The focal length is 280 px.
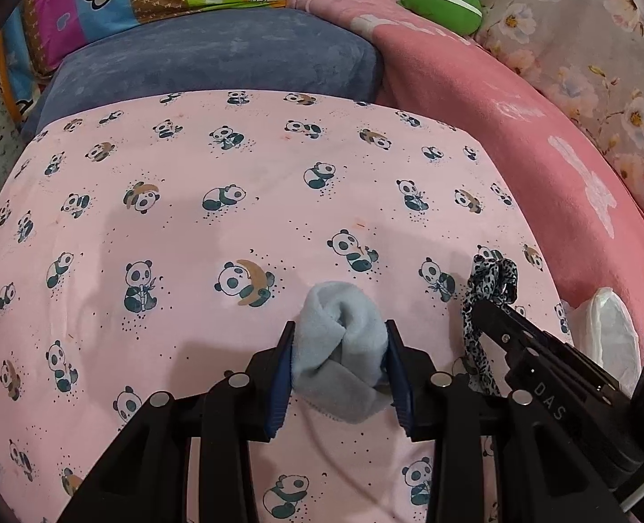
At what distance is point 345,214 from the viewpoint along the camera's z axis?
204 millimetres

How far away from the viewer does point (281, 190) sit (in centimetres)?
20.2

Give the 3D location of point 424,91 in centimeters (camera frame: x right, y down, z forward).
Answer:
(19.1, -32.8, 43.2)

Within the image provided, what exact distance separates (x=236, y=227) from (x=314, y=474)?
0.161 metres

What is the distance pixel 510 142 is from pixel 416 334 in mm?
374

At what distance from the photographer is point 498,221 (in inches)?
9.74

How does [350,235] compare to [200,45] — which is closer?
[350,235]

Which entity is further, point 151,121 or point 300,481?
point 151,121

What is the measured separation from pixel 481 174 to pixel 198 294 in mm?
321

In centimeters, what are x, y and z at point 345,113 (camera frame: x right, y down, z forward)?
(2.4, -16.2, 27.3)

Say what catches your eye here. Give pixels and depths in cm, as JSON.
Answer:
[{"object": "panda-print sheet", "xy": [245, 179], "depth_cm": 20.0}, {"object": "grey sock", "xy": [340, 341], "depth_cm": 9.5}]

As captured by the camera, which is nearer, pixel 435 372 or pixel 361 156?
pixel 435 372

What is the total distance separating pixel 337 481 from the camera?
0.390 feet

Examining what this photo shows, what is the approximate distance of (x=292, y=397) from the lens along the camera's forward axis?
0.140 meters

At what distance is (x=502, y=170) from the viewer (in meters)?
0.369

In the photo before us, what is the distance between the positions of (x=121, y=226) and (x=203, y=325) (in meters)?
0.101

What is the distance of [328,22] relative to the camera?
1.674 feet

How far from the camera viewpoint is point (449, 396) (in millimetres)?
64
